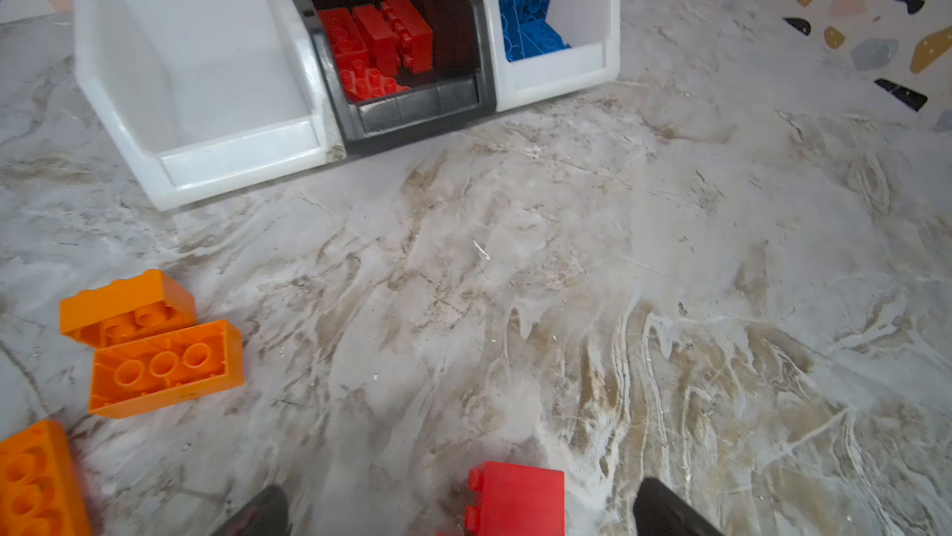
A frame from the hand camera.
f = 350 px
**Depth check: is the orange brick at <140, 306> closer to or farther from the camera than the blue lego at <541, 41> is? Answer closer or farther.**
closer

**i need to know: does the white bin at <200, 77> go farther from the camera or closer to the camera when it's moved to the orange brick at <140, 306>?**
closer

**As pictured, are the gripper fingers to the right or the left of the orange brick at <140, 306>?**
right

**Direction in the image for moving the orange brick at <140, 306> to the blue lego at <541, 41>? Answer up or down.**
up

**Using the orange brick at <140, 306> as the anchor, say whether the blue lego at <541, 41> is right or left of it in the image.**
right

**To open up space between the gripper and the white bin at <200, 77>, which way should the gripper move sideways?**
right

